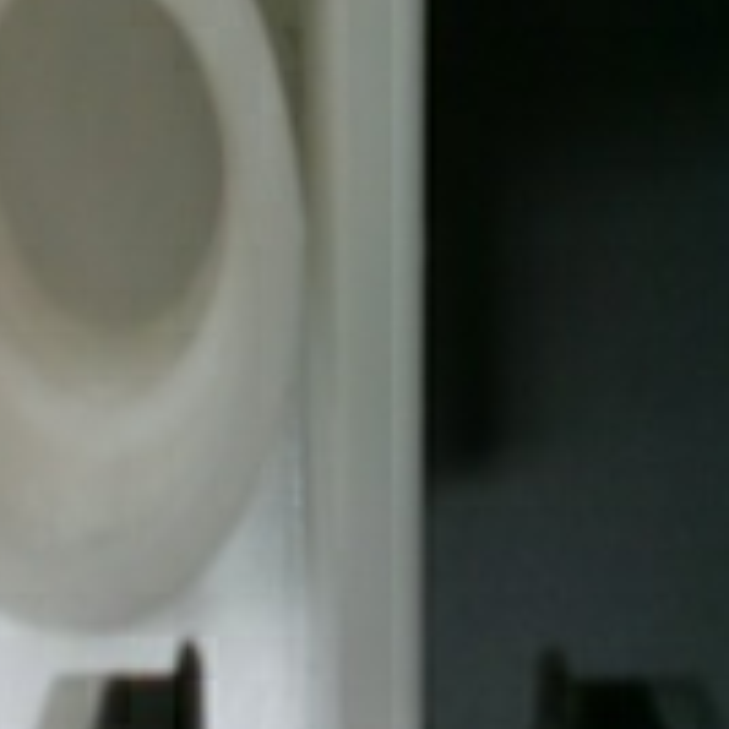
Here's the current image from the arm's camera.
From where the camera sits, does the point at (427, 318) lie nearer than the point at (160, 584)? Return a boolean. false
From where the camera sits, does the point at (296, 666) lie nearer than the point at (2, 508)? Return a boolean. false
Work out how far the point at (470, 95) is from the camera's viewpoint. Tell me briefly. The point at (470, 95) sits 93 mm from the camera.
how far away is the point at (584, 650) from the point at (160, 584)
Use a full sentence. The actual distance between the point at (160, 584) and the point at (584, 650) is close to 62 mm.
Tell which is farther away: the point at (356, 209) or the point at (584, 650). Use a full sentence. Between the point at (584, 650) and the point at (356, 209), the one that lies farther from the camera is the point at (584, 650).
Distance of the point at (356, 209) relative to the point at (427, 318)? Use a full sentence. Measured in 3D, the distance from the point at (427, 318) to the point at (356, 209) is 37 mm.
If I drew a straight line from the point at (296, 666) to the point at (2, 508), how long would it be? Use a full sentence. The real-world distance between the point at (296, 666) and the point at (2, 508) is approximately 40 mm.
